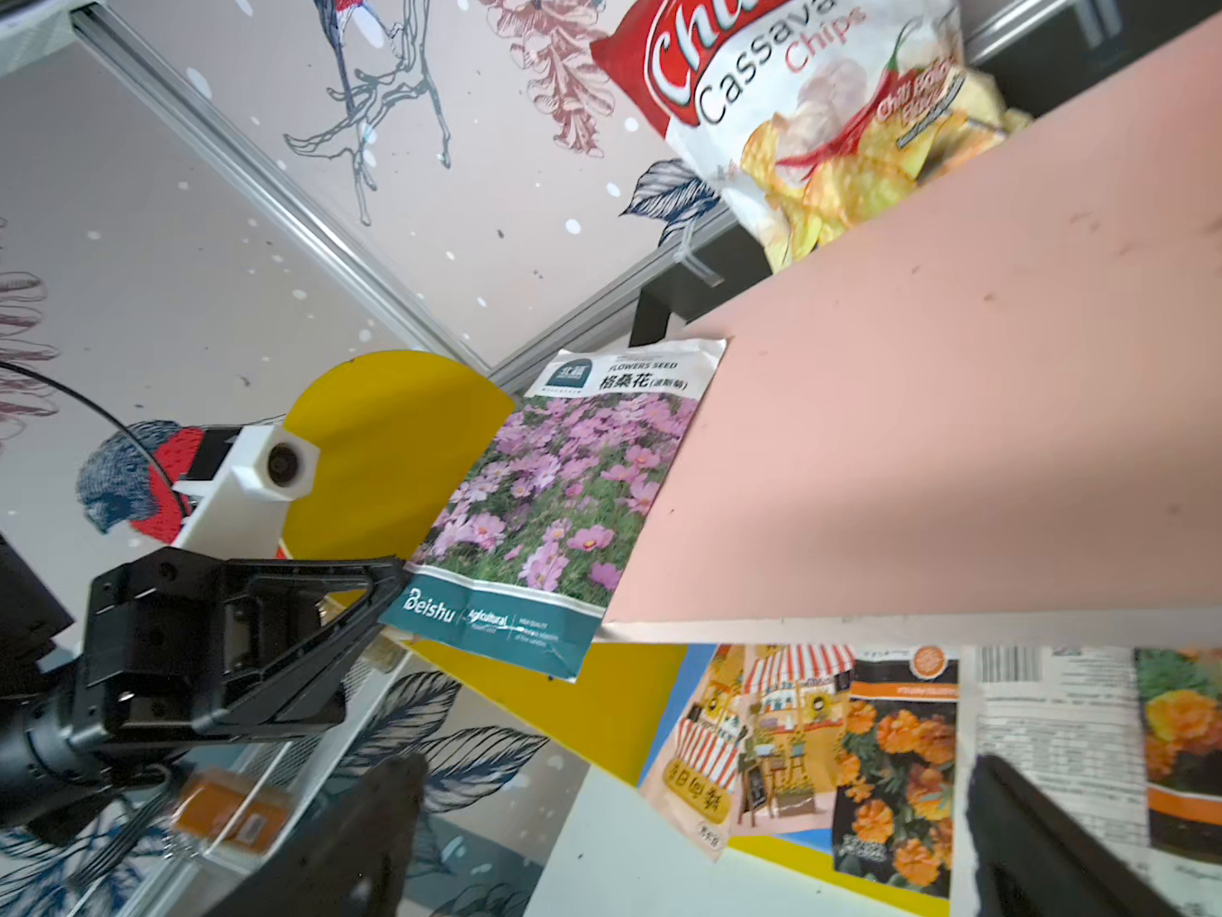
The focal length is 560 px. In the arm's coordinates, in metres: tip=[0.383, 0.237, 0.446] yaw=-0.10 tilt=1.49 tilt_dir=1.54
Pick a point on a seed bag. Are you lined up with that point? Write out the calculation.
Seed bag: pixel (552, 506)
Spot straight below the gripper: (779, 853)
Error right in the picture ≈ -0.085 m
Error up in the picture ≈ 0.150 m
Picture right, in the arm's axes = (cos(yaw), sin(yaw)) = (cos(-0.10), sin(-0.10)) = (0.995, -0.100)
Picture up, in the arm's axes = (-sin(yaw), cos(yaw)) = (0.100, 0.995)
Move = error right * picture right + error up * picture up = -0.085 * (0.995, -0.100) + 0.150 * (0.100, 0.995) = (-0.070, 0.158) m
Goal = tip + move = (0.383, 0.237) + (-0.070, 0.158) = (0.313, 0.395) m
Length of the move = sqrt((-0.070)^2 + 0.158^2) = 0.173 m
Lined up (within 0.02 m)? 0.173 >= 0.02, so no
